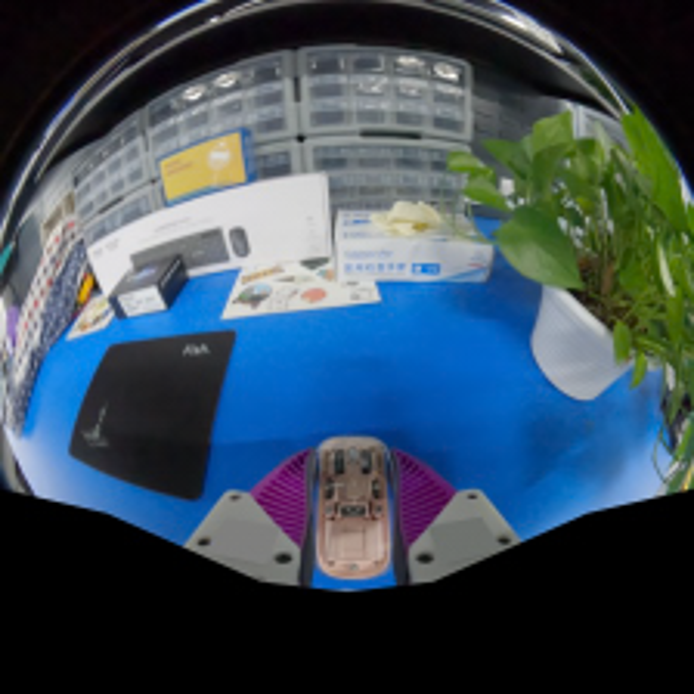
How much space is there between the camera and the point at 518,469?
0.180 metres

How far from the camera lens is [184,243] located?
0.376 m

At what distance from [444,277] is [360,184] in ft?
0.695

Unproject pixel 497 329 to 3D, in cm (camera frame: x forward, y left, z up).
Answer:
(29.7, -18.4, 2.0)

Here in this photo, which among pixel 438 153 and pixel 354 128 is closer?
pixel 354 128

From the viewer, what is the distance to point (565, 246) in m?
0.140

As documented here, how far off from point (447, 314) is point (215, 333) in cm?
29.2

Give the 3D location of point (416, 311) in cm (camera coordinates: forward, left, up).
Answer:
(32.5, -8.5, 4.3)

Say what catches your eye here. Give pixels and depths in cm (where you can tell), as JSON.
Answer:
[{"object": "flat pack", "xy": [413, 246], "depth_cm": 33.1}, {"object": "black mouse mat", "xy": [156, 407], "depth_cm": 23.6}, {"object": "white pot", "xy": [577, 342], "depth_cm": 17.9}, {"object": "white box", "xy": [212, 243], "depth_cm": 38.4}, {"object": "translucent pinkish mouse", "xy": [351, 506]}, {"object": "blue table", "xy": [404, 373], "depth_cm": 26.1}]

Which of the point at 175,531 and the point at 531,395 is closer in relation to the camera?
the point at 175,531

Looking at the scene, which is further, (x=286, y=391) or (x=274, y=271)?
(x=274, y=271)

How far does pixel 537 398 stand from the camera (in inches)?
8.90

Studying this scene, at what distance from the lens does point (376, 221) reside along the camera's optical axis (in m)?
0.344

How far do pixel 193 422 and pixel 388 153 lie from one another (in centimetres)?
46.5

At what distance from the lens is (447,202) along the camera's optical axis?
42.3 centimetres

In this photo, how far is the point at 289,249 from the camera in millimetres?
408

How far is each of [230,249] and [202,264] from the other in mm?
65

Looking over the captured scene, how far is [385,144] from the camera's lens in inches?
13.55
